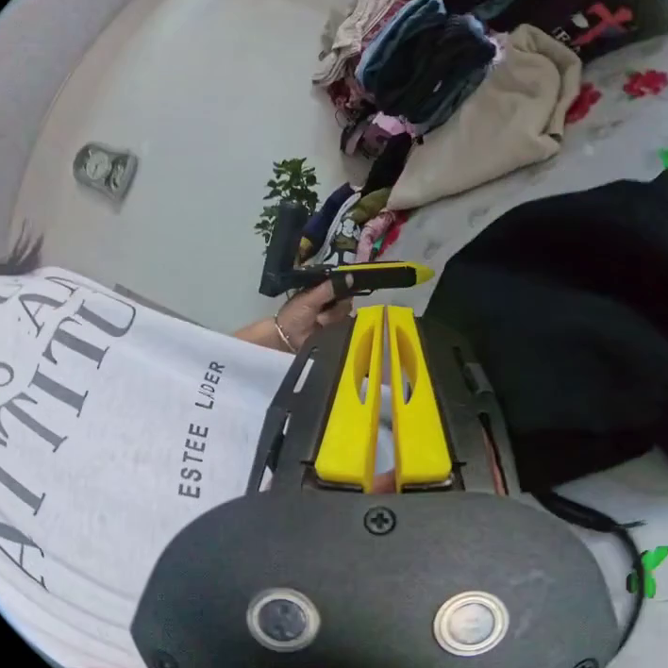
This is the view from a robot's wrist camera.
Query: Which is closer to the camera if you compare the spot at <244, 257> and the spot at <340, 417>?
Result: the spot at <340, 417>
Query: So how far away from us is the spot at <410, 117> in this picture? [mm]
Result: 590 millimetres
Query: how about the spot at <237, 314>, is it farther than 4000 millimetres from the camera
Return a boolean.
Result: false
Query: For this image, is the camera closer to the spot at <509, 138> or not, when compared with the spot at <450, 224>? Return a boolean.
Result: true
Query: Quick one: depth of the spot at <510, 174>? [mm]
Result: 307 millimetres
